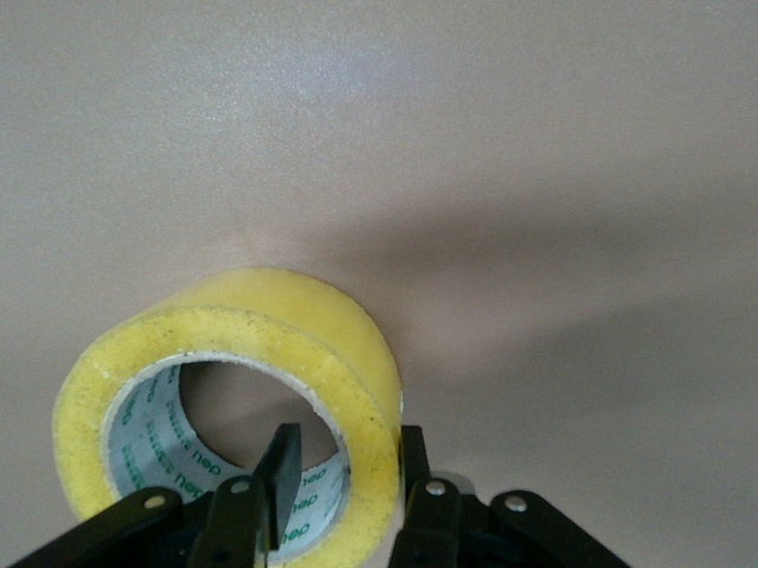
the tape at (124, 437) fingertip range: 75 millimetres
